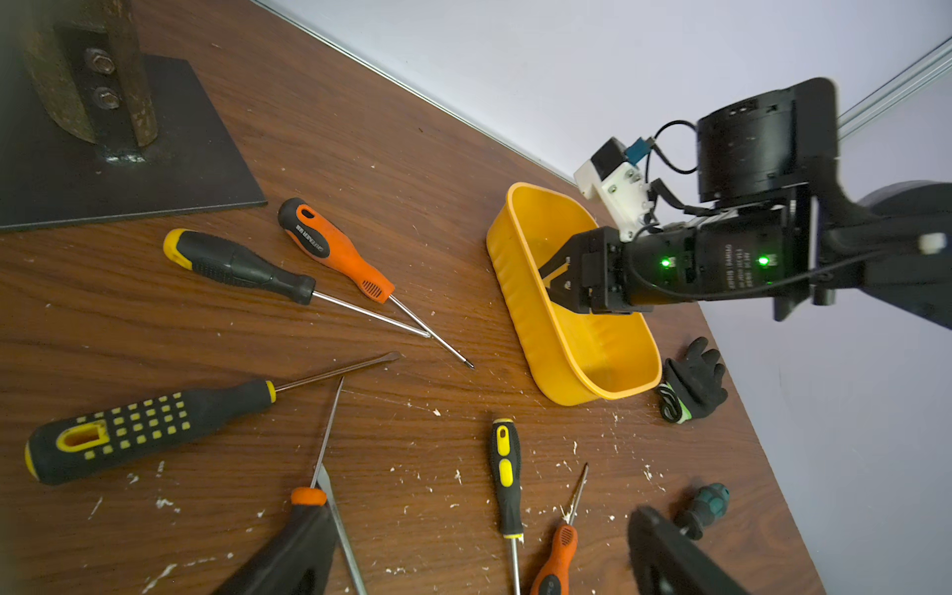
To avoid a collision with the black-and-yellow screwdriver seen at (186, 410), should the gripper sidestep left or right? right
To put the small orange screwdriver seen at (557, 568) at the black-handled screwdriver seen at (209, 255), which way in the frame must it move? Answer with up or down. up
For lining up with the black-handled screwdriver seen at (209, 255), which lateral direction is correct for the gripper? left
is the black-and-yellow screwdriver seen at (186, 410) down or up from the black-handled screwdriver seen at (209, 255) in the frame down
